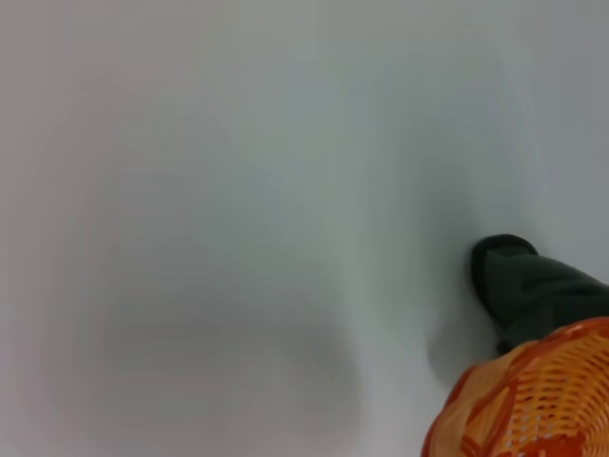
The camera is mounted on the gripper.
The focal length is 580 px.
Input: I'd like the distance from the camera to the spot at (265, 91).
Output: 0.316 m
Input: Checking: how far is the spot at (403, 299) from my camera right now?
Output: 0.326 m
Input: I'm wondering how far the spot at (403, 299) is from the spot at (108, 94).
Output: 0.191 m
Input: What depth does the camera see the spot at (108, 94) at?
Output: 0.299 m
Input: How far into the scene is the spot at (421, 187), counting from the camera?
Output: 0.333 m
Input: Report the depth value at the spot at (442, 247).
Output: 0.334 m
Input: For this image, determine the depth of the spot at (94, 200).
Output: 0.296 m
